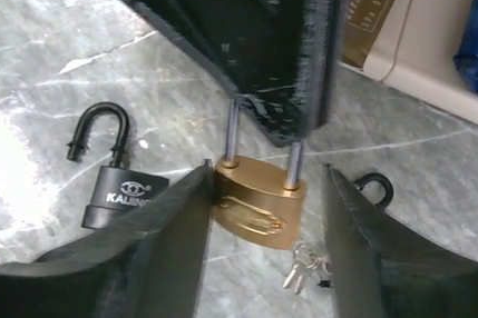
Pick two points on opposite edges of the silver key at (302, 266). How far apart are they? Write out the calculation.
Real size: about 4.0 cm
Opposite edges: (295, 292), (309, 246)
Size in the image = sqrt((309 - 295)^2 + (292 - 246)^2) = 48 px
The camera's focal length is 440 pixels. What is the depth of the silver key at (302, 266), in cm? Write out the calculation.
Depth = focal length * real size / size in the image = 440 * 4.0 / 48 = 36.7 cm
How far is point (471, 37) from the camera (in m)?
0.400
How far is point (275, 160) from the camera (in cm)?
38.4
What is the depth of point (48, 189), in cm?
33.7
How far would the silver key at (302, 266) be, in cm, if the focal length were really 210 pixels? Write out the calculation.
Depth = focal length * real size / size in the image = 210 * 4.0 / 48 = 17.5 cm
